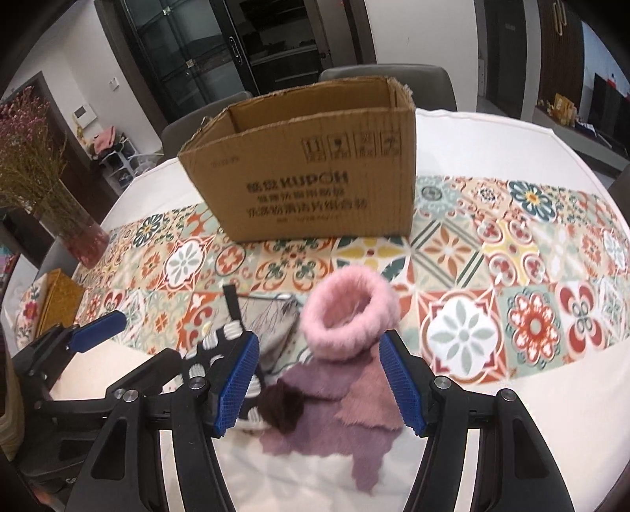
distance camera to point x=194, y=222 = 38.8cm
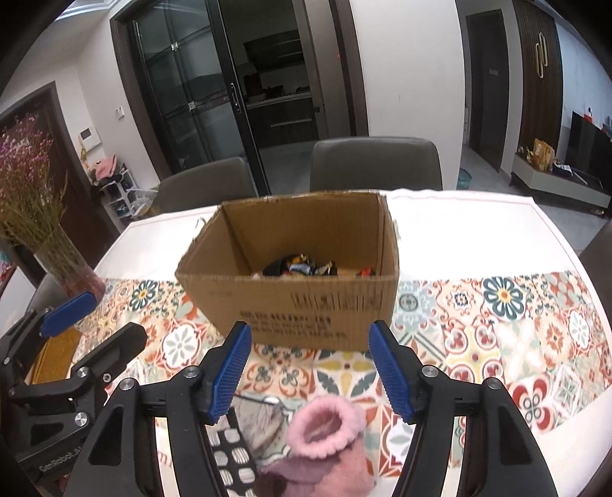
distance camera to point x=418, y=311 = 32.2cm
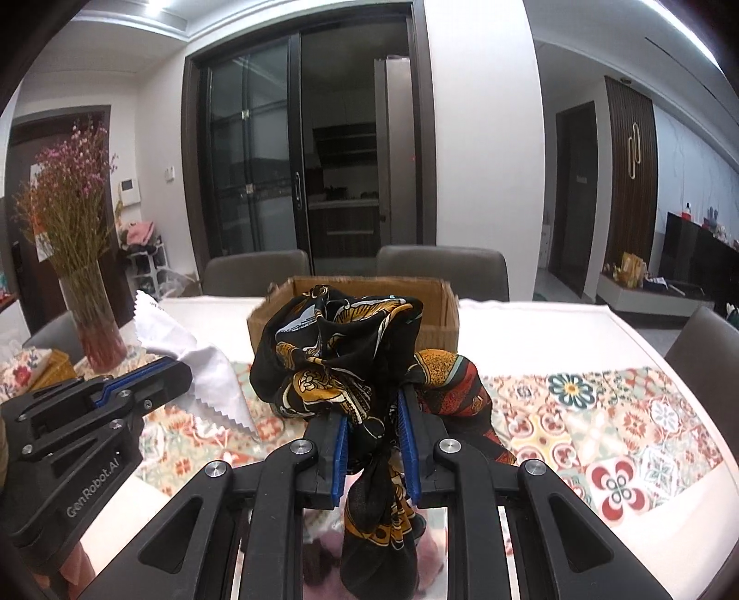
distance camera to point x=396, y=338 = 10.4cm
